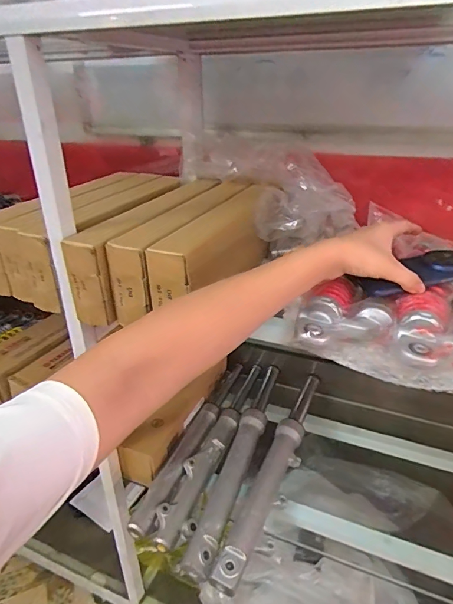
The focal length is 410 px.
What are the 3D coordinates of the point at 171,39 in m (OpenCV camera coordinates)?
(-0.083, -0.401, 0.627)

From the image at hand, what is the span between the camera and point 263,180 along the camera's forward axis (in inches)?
28.47

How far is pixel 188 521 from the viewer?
0.648 m

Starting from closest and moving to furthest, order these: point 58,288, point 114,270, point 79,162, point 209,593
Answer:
point 114,270 < point 58,288 < point 209,593 < point 79,162

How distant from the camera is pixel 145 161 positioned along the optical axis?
98.0 centimetres

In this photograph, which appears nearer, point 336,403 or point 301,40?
point 301,40

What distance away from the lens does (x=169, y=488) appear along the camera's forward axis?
0.687m

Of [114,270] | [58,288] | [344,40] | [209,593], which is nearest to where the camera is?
[114,270]

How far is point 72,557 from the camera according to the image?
3.312 ft

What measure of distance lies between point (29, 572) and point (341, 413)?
880 mm

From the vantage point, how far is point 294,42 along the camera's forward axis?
68.9 cm

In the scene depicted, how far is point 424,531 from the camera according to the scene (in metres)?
0.811

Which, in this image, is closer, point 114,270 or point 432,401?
point 114,270

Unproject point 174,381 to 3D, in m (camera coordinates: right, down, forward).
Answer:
(-0.046, 0.071, 0.368)

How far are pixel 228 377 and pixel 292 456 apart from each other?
0.878 ft

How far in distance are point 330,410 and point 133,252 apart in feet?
2.015

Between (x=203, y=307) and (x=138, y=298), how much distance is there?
0.154 meters

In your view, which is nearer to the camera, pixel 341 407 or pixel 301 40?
pixel 301 40

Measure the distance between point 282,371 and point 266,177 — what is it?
0.442 m

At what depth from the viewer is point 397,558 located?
24.27 inches

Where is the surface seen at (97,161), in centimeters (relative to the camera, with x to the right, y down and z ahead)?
(-32.2, -35.0, 102.8)

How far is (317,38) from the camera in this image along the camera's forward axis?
2.208 feet

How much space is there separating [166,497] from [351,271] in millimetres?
479
